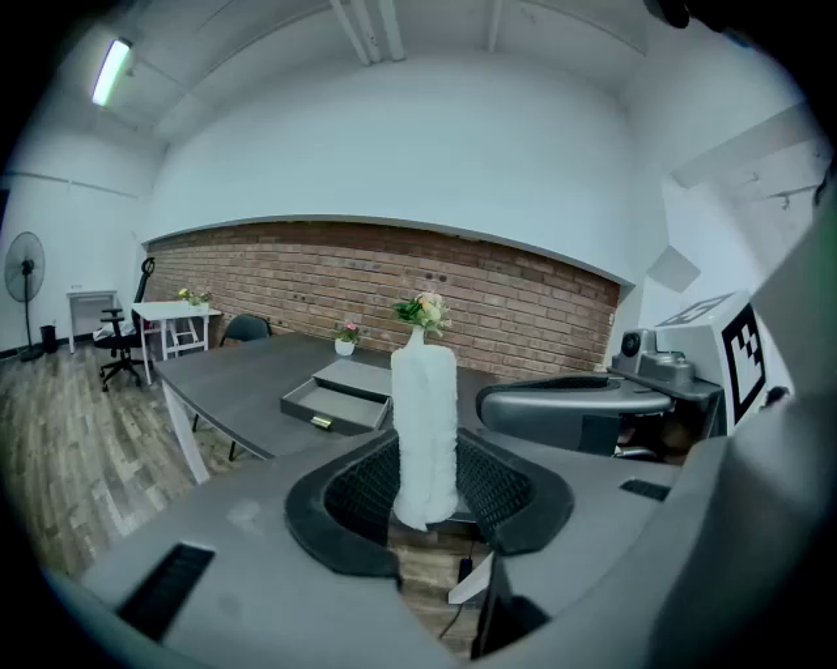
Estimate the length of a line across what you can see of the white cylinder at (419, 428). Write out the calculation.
Actual span ≈ 3.3 cm
Edge pixels: (395, 428), (457, 428)
Span in pixels = 457 - 395 = 62 px
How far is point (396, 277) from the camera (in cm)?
101.0
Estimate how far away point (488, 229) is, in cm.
80.6
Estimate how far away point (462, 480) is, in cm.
9.4
